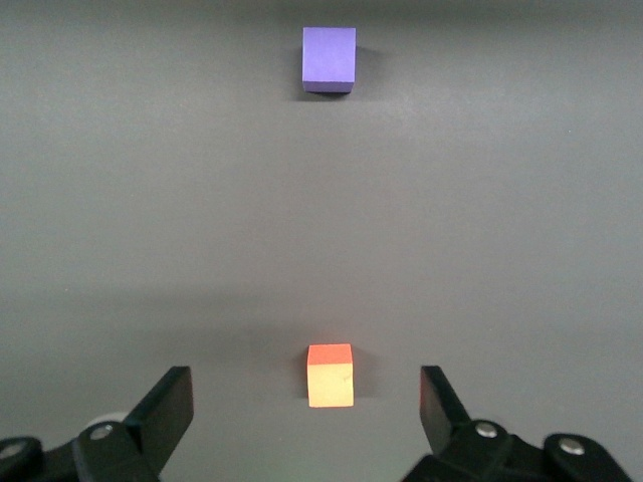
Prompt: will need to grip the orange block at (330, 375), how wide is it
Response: 6.2 cm

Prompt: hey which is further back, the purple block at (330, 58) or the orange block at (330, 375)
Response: the orange block

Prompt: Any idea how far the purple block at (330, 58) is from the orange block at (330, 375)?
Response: 39.7 cm

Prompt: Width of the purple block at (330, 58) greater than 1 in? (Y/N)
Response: Y

